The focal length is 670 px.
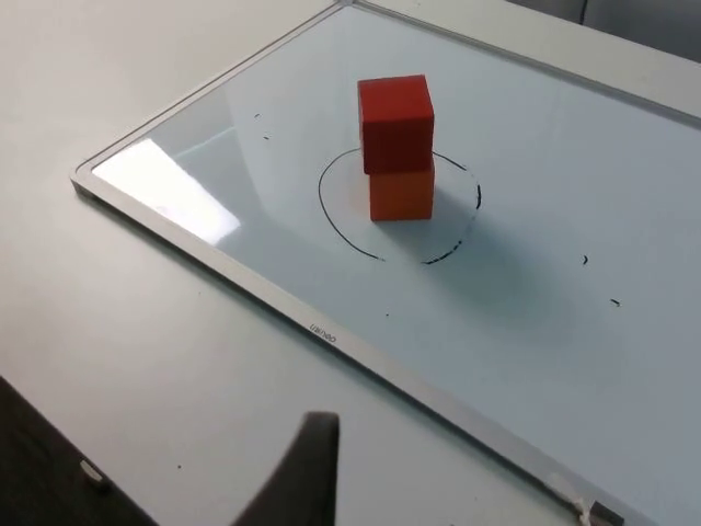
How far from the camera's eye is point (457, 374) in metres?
0.441

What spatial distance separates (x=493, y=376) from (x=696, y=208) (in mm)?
235

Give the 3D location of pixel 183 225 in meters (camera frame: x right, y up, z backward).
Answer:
(-0.135, 0.046, -0.544)

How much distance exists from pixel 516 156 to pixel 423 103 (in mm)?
150

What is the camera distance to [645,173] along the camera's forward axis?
0.562 metres

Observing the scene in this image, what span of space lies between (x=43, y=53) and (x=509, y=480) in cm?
65.7

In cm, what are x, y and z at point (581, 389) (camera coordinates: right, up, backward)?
(14.8, -6.9, -43.0)

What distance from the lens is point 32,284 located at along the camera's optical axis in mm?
516

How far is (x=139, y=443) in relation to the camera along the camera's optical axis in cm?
42.4

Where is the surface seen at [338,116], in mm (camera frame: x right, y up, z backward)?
(-10, 156, -629)

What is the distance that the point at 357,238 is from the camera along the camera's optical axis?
523 millimetres

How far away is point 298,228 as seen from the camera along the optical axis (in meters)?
0.534

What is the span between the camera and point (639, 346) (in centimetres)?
44.9

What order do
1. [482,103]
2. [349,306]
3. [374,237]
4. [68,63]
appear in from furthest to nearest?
[68,63] → [482,103] → [374,237] → [349,306]

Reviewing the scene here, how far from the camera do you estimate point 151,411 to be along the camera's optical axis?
1.439 ft

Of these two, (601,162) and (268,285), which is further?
(601,162)

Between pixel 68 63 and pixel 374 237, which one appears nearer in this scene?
pixel 374 237

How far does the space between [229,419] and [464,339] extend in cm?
16.6

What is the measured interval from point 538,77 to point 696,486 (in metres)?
0.422

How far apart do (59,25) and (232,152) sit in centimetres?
33.7

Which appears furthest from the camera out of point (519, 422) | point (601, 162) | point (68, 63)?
point (68, 63)

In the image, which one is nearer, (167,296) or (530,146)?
(167,296)

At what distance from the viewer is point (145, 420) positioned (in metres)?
0.435
